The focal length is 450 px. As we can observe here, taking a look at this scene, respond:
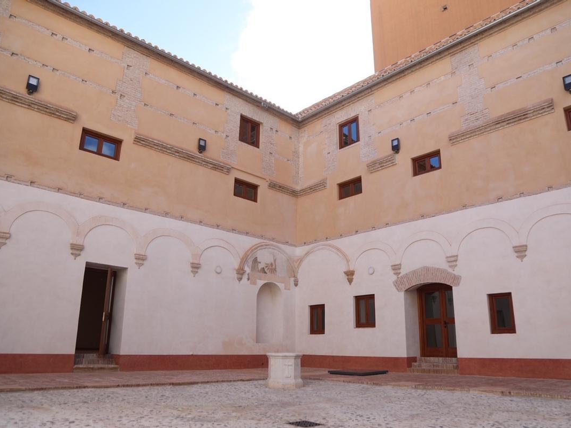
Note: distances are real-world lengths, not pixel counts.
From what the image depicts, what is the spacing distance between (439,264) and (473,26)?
6227mm

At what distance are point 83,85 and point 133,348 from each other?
6350 mm

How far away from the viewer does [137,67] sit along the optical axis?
39.3ft

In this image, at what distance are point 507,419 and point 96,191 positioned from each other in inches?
362

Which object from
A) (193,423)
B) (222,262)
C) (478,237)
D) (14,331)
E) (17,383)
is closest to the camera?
(193,423)

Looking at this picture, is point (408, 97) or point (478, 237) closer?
point (478, 237)

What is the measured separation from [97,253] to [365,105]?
8.74 metres

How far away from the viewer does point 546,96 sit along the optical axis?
32.6 ft

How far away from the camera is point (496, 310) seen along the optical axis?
32.1 feet

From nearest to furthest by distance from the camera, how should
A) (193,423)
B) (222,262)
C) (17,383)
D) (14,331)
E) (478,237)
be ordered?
1. (193,423)
2. (17,383)
3. (14,331)
4. (478,237)
5. (222,262)

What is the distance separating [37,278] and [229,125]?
22.6ft

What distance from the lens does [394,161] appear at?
40.9ft

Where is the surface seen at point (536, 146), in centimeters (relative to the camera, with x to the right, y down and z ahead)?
(549, -149, 983)

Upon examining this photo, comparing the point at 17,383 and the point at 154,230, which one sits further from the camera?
the point at 154,230

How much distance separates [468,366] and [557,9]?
27.2ft

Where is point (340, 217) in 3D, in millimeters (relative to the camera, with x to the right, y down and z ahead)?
(1658, 113, 13604)

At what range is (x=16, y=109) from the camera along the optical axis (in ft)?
31.5

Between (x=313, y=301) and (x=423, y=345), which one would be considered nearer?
(x=423, y=345)

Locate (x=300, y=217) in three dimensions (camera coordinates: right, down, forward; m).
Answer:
(0.49, 0.12, 14.91)

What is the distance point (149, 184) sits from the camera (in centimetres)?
1148

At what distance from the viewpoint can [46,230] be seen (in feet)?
31.1

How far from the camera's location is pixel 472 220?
34.3ft

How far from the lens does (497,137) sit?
34.5 ft
